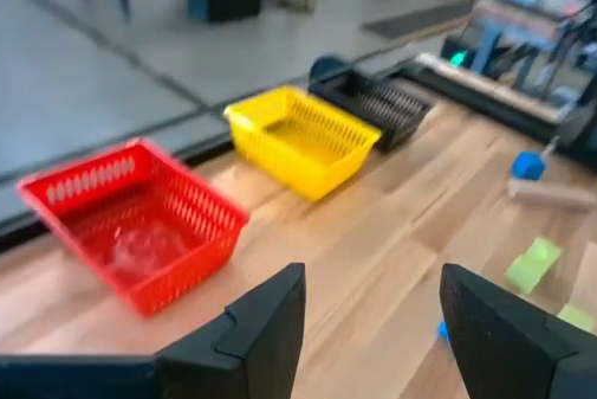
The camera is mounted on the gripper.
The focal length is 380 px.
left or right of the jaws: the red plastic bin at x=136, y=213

Left

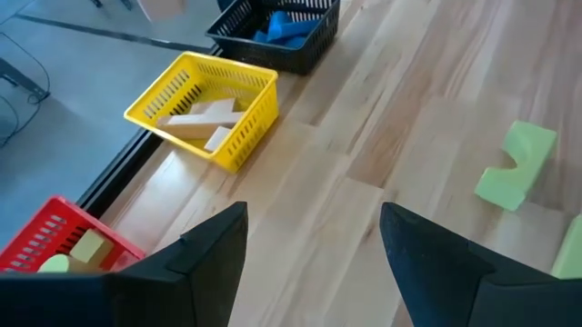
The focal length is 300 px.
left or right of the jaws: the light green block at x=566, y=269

Right

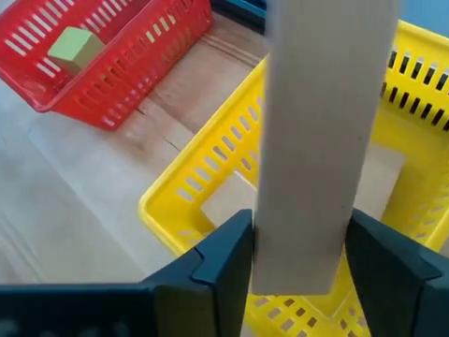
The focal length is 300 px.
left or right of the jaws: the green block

Left

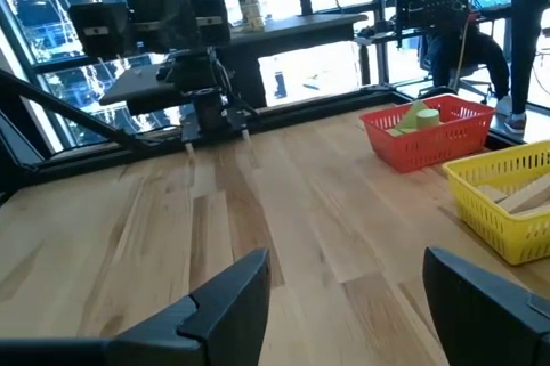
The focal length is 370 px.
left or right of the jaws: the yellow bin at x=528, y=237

Right

